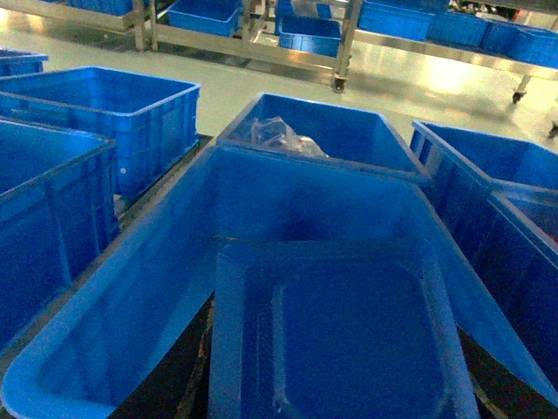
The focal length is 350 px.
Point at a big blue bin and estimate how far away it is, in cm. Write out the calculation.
Position in the image: (364, 346)
Edge pixels: (214, 327), (454, 327)
Apparent size = 454 - 214 = 240 px
True size ~ 4.4 cm
Distance = focal length * true size / apparent size = 350 * 4.4 / 240 = 6.4 cm
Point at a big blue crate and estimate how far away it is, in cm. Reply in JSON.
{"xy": [142, 111], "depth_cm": 63.4}
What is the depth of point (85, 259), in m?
0.473
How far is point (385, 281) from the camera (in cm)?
6.7
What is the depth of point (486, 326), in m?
0.289
